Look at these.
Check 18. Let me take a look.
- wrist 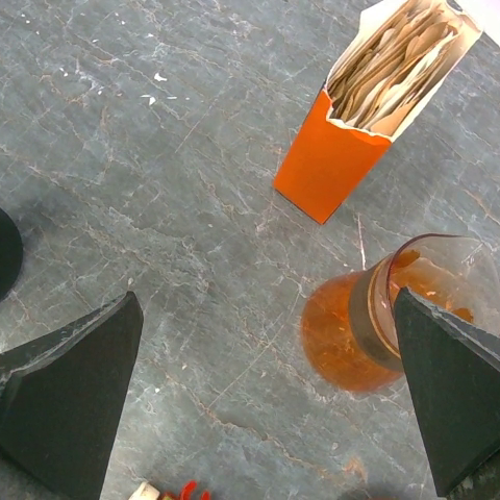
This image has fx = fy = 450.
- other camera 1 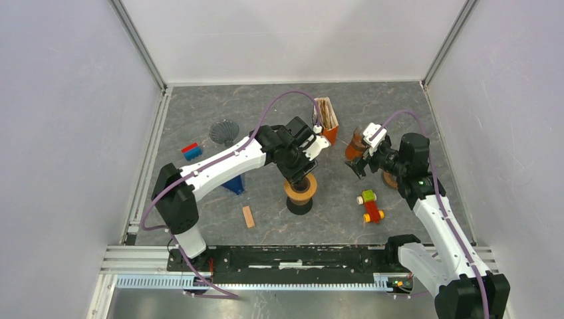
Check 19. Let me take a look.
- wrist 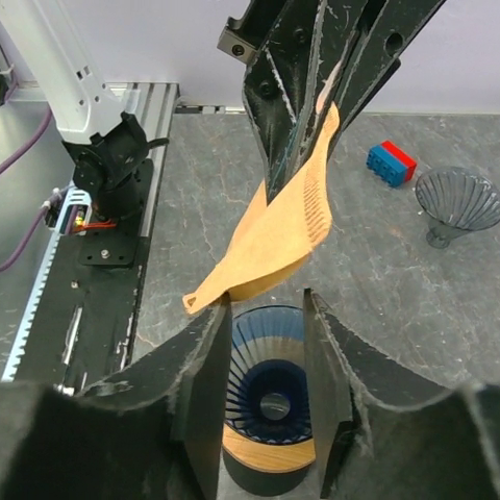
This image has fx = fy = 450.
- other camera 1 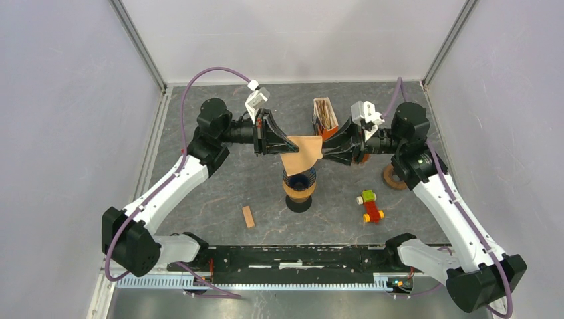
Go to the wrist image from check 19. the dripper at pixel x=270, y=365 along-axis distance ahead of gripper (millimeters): 71
